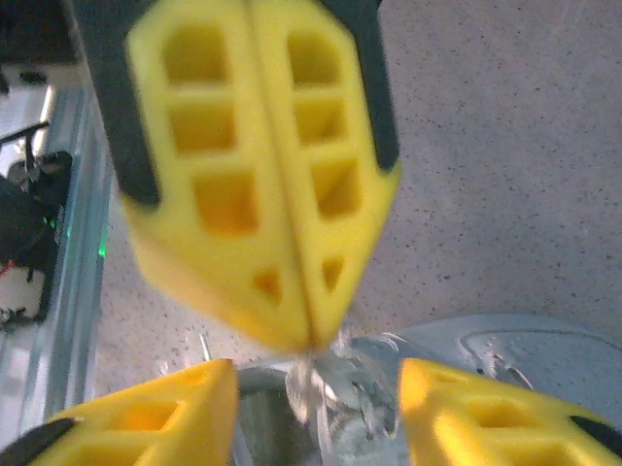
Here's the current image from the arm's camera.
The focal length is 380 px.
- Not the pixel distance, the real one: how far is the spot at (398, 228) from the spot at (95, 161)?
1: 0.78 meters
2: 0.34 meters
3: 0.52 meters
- 2
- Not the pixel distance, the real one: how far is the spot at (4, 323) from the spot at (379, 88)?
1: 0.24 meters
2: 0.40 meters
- 2
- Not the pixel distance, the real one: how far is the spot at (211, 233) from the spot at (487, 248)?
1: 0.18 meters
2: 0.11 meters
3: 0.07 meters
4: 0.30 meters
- 4
